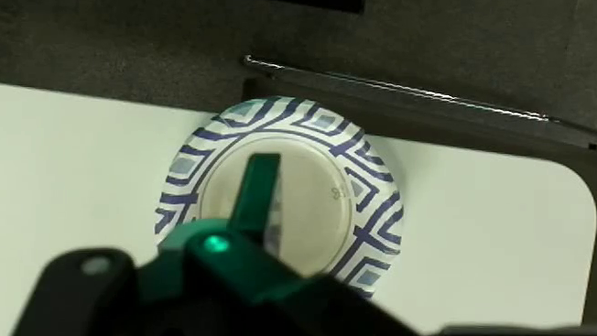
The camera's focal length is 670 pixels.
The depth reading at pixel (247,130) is 15.9 inches.
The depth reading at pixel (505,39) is 45.0 inches.
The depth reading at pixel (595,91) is 45.8 inches.
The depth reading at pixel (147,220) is 17.3 inches.
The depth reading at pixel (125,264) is 4.4 inches.
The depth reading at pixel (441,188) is 17.6 inches.
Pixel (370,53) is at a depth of 44.8 inches.
